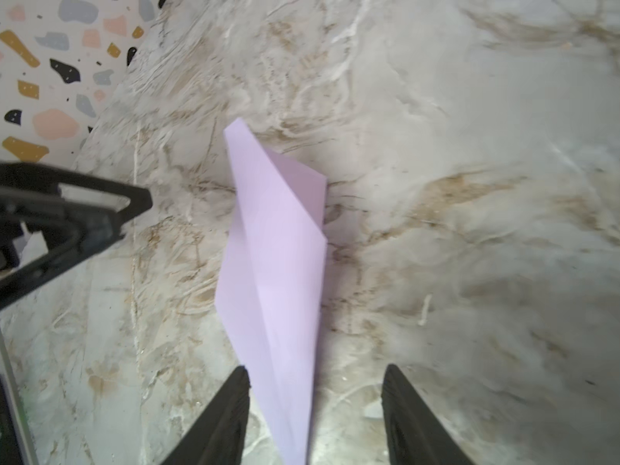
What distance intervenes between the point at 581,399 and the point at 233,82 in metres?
0.385

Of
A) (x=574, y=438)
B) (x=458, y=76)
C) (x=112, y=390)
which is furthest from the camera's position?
(x=112, y=390)

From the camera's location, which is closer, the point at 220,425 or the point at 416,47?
the point at 220,425

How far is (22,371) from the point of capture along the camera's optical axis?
35.1 cm

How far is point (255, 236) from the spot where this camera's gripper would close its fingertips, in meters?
0.091

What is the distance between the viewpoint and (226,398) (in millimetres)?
78

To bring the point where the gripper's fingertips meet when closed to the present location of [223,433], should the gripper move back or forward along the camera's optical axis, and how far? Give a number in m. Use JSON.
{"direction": "back", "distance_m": 0.025}

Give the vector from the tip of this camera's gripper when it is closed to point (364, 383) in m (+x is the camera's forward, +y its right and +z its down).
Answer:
(0.065, 0.032, 0.037)

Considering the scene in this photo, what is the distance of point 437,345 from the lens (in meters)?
0.148

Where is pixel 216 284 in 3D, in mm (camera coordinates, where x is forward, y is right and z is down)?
(239, -84, 44)

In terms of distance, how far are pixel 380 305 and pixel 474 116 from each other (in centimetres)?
13.7

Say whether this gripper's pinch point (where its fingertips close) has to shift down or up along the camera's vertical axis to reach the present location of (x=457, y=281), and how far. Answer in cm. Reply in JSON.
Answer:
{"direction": "up", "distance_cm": 2.3}

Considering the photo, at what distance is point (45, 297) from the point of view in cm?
38.1

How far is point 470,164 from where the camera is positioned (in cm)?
16.8

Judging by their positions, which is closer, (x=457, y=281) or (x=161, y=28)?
(x=457, y=281)

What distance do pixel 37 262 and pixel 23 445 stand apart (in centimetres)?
34.9

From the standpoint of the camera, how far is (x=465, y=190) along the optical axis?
6.49 inches

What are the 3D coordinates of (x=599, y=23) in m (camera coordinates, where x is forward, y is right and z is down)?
(0.156, 0.180, -0.122)

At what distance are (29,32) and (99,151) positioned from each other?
21.6 centimetres

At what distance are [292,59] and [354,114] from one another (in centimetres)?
11.4

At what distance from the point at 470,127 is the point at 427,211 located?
0.062 m

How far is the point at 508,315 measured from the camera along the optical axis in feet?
0.450

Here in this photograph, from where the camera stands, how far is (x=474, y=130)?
173mm

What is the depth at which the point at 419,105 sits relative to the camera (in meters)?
0.197

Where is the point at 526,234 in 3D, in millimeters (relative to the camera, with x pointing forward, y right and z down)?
(143, 122, 1)

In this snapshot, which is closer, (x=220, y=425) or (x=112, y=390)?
(x=220, y=425)

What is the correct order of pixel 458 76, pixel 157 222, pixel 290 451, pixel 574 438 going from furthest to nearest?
pixel 157 222
pixel 458 76
pixel 290 451
pixel 574 438
